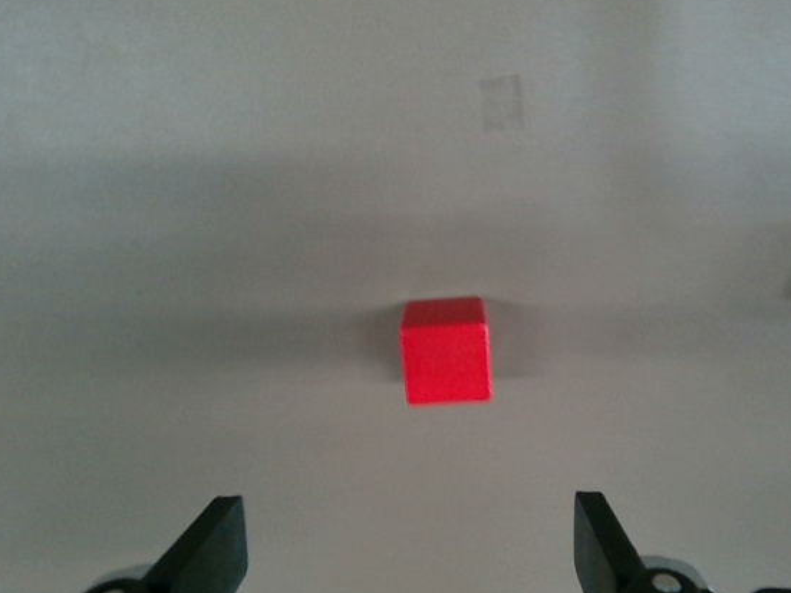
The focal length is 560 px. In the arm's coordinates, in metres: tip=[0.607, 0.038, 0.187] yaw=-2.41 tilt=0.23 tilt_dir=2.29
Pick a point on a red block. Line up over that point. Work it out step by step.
Red block: pixel (445, 330)
Where the gripper would land: (430, 314)
Offset right in the picture ≈ 0.009 m
Offset up in the picture ≈ -0.005 m
Picture right, in the arm's axes = (cos(yaw), sin(yaw)) = (cos(-2.41), sin(-2.41)) = (-0.744, -0.668)
Picture up, in the arm's axes = (-sin(yaw), cos(yaw)) = (0.668, -0.744)
Move = offset right × picture right + offset up × picture up = 0.009 × (-0.744, -0.668) + (-0.005) × (0.668, -0.744) = (-0.010, -0.002) m
Goal = tip + move = (0.607, 0.038) + (-0.010, -0.002) = (0.597, 0.036) m
Length of the move = √((-0.010)² + (-0.002)²) = 0.010 m
Lined up to begin with (within 0.02 m)? 0.010 < 0.02, so yes
